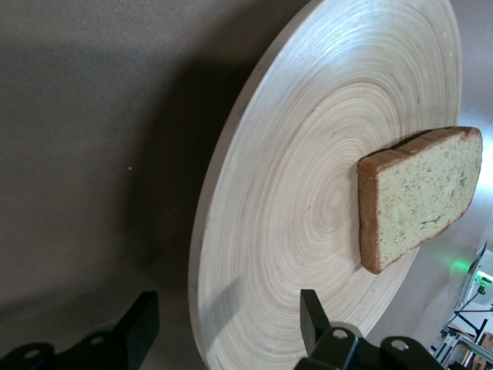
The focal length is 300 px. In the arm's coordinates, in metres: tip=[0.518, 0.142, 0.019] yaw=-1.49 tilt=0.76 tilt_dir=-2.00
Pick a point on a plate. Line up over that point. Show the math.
Plate: pixel (293, 216)
Where the gripper would land: (230, 301)
Offset right in the image: about 0.067 m
Offset up in the image: about 0.021 m
Image right, in the arm's axes = (cos(yaw), sin(yaw)) = (cos(-1.49), sin(-1.49)) = (0.081, -0.997)
Image up, in the arm's axes = (-sin(yaw), cos(yaw)) = (0.997, 0.081)
Move = offset right * image right + offset up * image up = 0.067 * (0.081, -0.997) + 0.021 * (0.997, 0.081) = (0.026, -0.065) m
New position = tip + move = (0.518, 0.142) + (0.026, -0.065) = (0.544, 0.077) m
Distance to move = sqrt(0.026^2 + (-0.065)^2) = 0.070 m
Lined up before moving (within 0.02 m)? 0.070 >= 0.02, so no
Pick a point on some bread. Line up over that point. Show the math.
Bread: pixel (420, 193)
Where the gripper would land: (230, 301)
Offset right in the image: about 0.202 m
Offset up in the image: about 0.006 m
Image right, in the arm's axes = (cos(yaw), sin(yaw)) = (cos(-1.49), sin(-1.49)) = (0.081, -0.997)
Image up, in the arm's axes = (-sin(yaw), cos(yaw)) = (0.997, 0.081)
Move = offset right * image right + offset up * image up = 0.202 * (0.081, -0.997) + 0.006 * (0.997, 0.081) = (0.022, -0.201) m
New position = tip + move = (0.518, 0.142) + (0.022, -0.201) = (0.540, -0.059) m
Distance to move = sqrt(0.022^2 + (-0.201)^2) = 0.202 m
Lined up before moving (within 0.02 m)? 0.202 >= 0.02, so no
